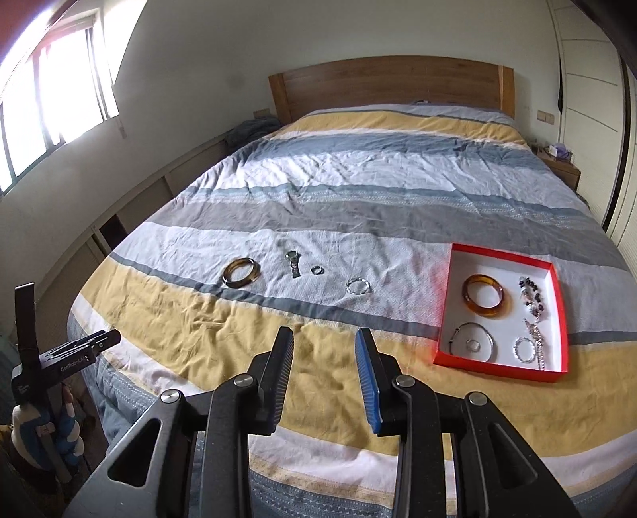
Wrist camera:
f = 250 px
How much farther from the viewer is the point at [180, 87] than the point at [149, 351] in centimeters?

The point at [180, 87] is farther by 81.4 cm.

How much farther from the viewer is the point at [327, 82] than the point at [168, 129] in centimeters?

The point at [327, 82] is farther by 18.6 cm.

How much farther from the viewer is the point at [206, 362] than the point at [310, 452] in centimeters?

The point at [206, 362] is farther by 10.3 cm.

What is the distance between the camera and the point at [475, 168] in centimeters?

Maybe 67.9 cm.

Straight-line distance, the point at [475, 168] to the point at [327, 82] in centimeters?

Best guess: 137.1 cm.

Find the distance between the point at [149, 351] and the point at [168, 129]. I need it in centimeters.

roughly 161.6 cm

